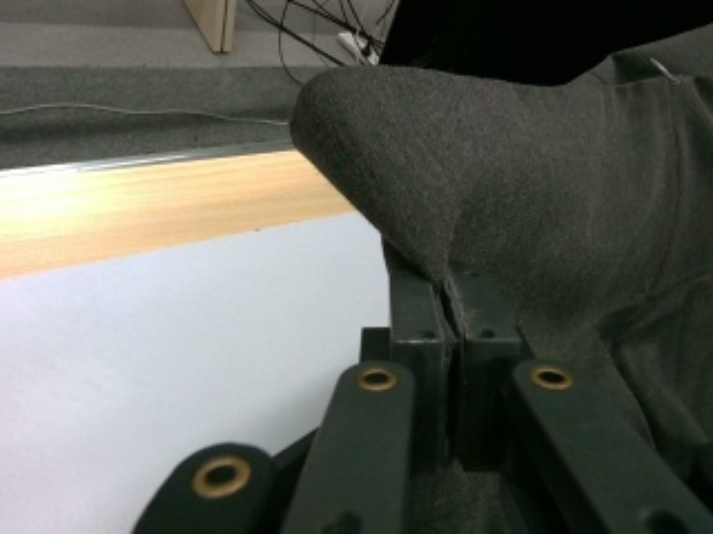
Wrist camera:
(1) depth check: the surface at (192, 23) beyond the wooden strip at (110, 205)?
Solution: Yes
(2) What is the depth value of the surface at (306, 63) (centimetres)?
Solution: 179.3 cm
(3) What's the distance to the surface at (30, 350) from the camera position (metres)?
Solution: 0.276 m
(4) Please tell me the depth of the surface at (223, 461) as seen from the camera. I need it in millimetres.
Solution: 61 mm
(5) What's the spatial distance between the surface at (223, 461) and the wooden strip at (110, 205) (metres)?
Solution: 0.359 m
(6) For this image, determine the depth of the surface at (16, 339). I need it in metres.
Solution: 0.278 m
